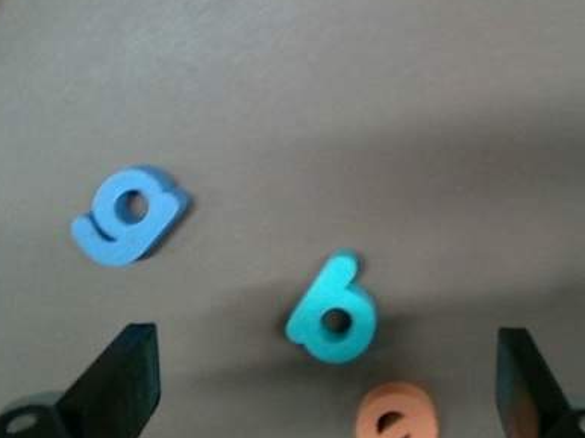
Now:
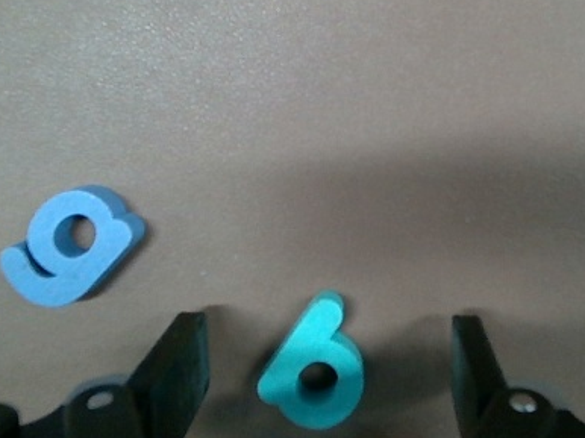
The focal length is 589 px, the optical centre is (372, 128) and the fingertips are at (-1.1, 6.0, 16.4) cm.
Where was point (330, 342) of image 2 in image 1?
[346, 292]
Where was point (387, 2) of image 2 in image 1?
[388, 0]
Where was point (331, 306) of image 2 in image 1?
[345, 263]
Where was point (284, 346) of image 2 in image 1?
[306, 295]
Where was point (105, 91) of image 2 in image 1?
[149, 86]
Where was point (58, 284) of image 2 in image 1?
[119, 247]
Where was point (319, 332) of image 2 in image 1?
[335, 284]
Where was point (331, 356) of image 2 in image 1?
[346, 304]
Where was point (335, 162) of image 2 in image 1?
[347, 141]
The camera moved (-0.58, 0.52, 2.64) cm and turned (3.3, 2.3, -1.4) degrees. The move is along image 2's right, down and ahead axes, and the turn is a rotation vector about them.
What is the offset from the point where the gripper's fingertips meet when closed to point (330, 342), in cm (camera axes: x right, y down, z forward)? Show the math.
Match in image 1: (346, 292)
Lens distortion: small
Corrected for the turn = (346, 292) rotated by (-3.3, -2.3, 1.4) degrees = (317, 329)
Parallax in x = 317 - 330 = -13 px
Pixels from centre = 317 - 372 = -55 px
Depth = (focal length · move right - pixels from centre · move ahead) / parallax = (589 · (-0.58) - (-55) · 2.64) / (-13) = (-341.62 - (-145.2)) / (-13) = -196.42 / (-13) = 15.1 cm
Right of the camera = (x - centre x) · depth / focal length = (330 - 372) · 15.1 / 589 = -1.1 cm
Down from the camera = (y - centre y) · depth / focal length = (342 - 128) · 15.1 / 589 = 5.5 cm
Offset = (right, down, depth) - fingertips = (-1.1, 5.5, 15.1) - (-1.1, 6.0, 16.4) = (0.0, -0.5, -1.3) cm
Between the fingers? yes
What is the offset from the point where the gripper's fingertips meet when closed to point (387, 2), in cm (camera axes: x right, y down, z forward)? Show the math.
Match in image 1: (388, 0)
Lens distortion: small
Corrected for the turn = (388, 0) rotated by (-3.3, -2.3, 1.4) degrees = (367, 35)
Parallax in y = 35 - 2 = 33 px
Pixels from centre = 35 - 128 = -93 px
Depth = (focal length · move down - pixels from centre · move ahead) / parallax = (589 · 0.52 - (-93) · 2.64) / 33 = (306.28 - (-245.52)) / 33 = 551.8 / 33 = 16.7 cm
Right of the camera = (x - centre x) · depth / focal length = (387 - 372) · 16.7 / 589 = 0.4 cm
Down from the camera = (y - centre y) · depth / focal length = (2 - 128) · 16.7 / 589 = -3.6 cm
Offset = (right, down, depth) - fingertips = (0.4, -3.6, 16.7) - (-1.1, 6.0, 16.4) = (1.5, -9.6, 0.3) cm
Between the fingers? no
